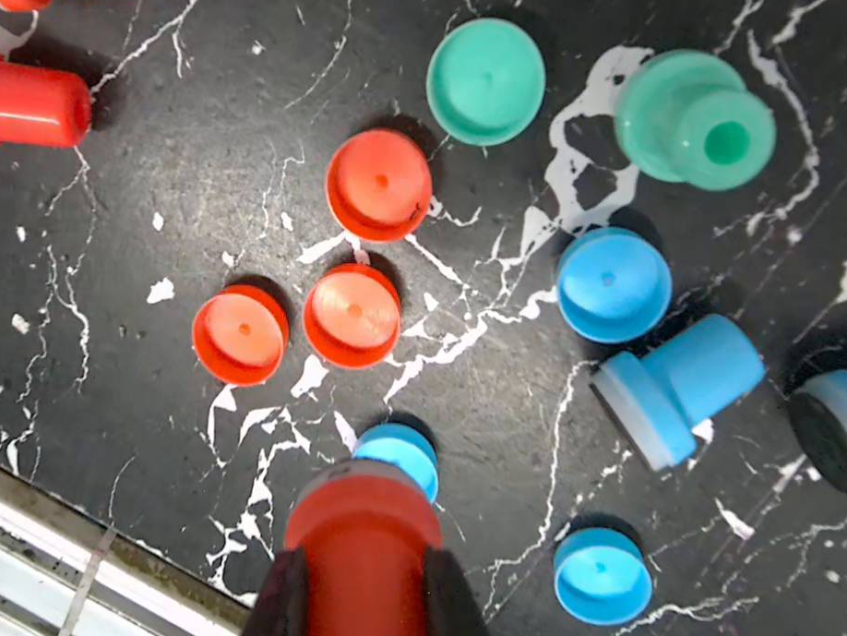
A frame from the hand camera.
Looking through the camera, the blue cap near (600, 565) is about 18.0 cm away.
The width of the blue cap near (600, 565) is 2.7 cm.
